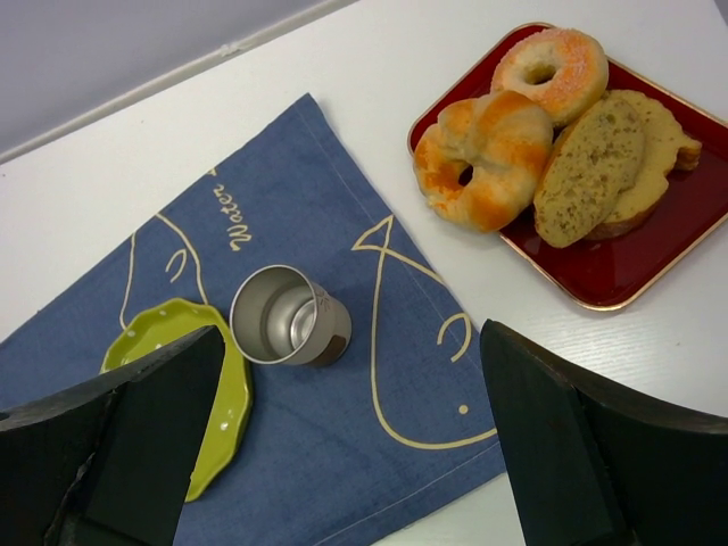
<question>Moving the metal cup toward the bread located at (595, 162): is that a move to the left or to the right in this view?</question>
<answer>right</answer>
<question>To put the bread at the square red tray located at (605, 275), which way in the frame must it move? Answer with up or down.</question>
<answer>down</answer>
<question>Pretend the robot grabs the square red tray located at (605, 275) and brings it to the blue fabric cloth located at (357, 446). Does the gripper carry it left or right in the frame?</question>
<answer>left</answer>
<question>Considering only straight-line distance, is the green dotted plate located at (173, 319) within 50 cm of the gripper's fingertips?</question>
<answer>yes</answer>
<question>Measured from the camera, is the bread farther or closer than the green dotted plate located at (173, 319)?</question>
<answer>closer</answer>
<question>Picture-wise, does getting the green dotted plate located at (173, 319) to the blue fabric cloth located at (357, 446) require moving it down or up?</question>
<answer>down</answer>
